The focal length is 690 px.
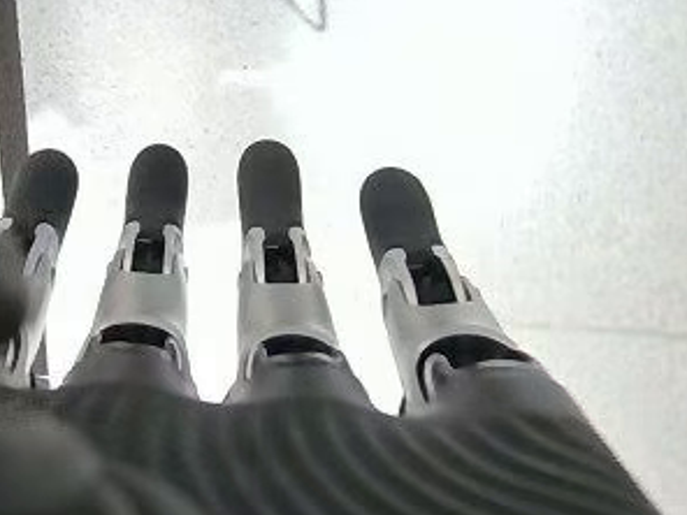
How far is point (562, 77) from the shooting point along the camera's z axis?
527mm

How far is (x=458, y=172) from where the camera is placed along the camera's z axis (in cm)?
54.8

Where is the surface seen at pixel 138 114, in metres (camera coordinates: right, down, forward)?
(-0.151, -0.107, 0.497)

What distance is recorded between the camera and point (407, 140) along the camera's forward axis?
0.536m

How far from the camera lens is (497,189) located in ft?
1.818

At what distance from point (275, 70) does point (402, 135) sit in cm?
10.6

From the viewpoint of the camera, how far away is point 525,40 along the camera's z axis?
516mm

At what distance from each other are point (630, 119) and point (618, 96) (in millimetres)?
18

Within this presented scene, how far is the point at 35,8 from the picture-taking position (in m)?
0.460

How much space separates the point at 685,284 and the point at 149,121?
1.328ft

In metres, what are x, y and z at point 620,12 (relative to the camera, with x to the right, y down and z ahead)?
(0.181, -0.166, 0.512)

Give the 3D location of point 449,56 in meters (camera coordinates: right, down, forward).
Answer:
(0.074, -0.144, 0.518)

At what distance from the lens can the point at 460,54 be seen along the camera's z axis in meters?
0.517

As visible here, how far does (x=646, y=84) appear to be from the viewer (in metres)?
0.530

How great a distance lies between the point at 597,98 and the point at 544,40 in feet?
0.181

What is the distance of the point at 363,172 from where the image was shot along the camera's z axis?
54.0 centimetres
